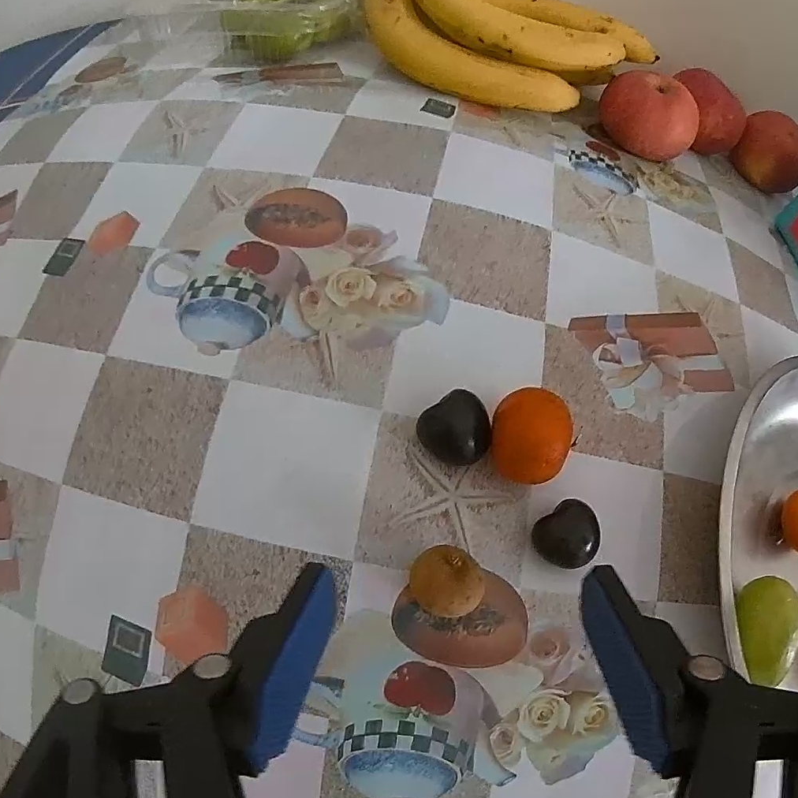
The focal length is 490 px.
Should the orange at (531, 434) be moved right or left so that it lands in the horizontal middle of the photo? left
To move the orange at (531, 434) onto the spot where the small brown fruit at (446, 580) is, which way and how far in camera left/right, up/down and forward/back? Give it in cm. 3.0 centimeters left, 4.9 centimeters down, 1.3 centimeters back
is the small brown fruit at (446, 580) less than 1.2 centimeters across
Return a boolean. false
